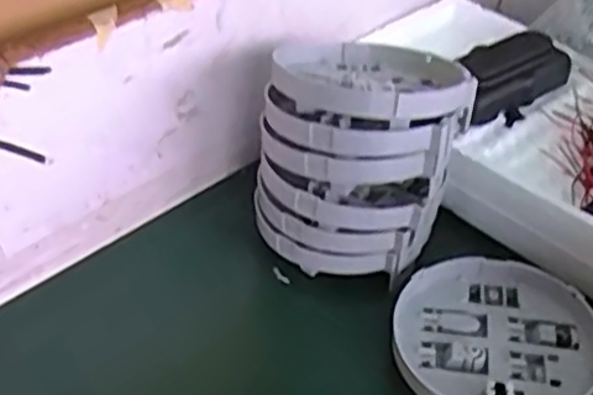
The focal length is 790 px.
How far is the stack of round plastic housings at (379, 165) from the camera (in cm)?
45.0
